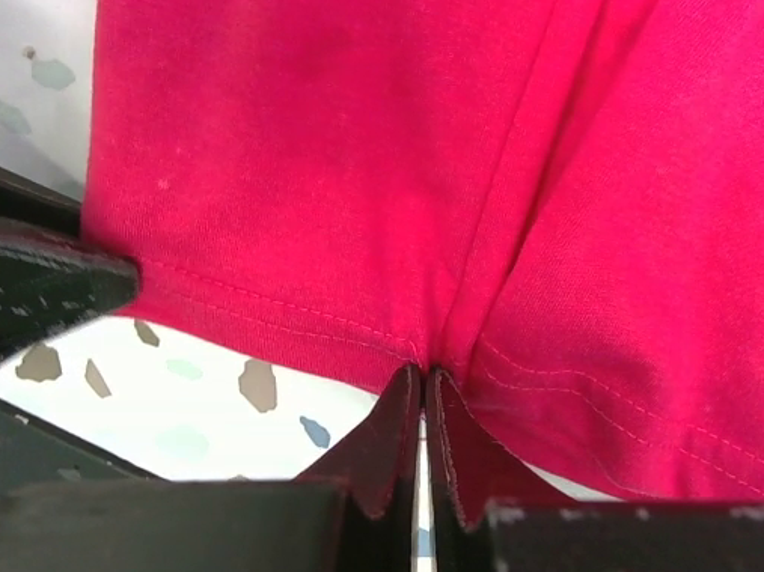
the cloth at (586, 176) observed depth = 11.6 centimetres.
the cloth left/right of gripper = Right.
